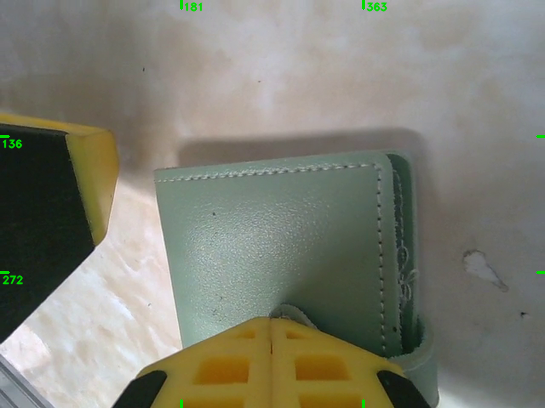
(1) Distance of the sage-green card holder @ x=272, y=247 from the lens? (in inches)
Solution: 3.5 inches
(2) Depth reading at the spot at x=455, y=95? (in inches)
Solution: 2.9 inches
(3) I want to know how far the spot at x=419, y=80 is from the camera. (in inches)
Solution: 3.0 inches
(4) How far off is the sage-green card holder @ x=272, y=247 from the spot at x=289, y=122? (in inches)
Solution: 1.4 inches
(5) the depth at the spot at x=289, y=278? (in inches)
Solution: 3.5 inches
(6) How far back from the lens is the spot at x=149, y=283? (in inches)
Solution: 5.5 inches
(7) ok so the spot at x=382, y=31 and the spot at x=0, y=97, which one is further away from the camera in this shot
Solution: the spot at x=0, y=97
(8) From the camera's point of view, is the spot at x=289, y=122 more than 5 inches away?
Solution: no
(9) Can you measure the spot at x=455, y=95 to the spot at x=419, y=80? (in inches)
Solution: 0.3 inches
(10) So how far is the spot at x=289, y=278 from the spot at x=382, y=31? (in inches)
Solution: 2.6 inches
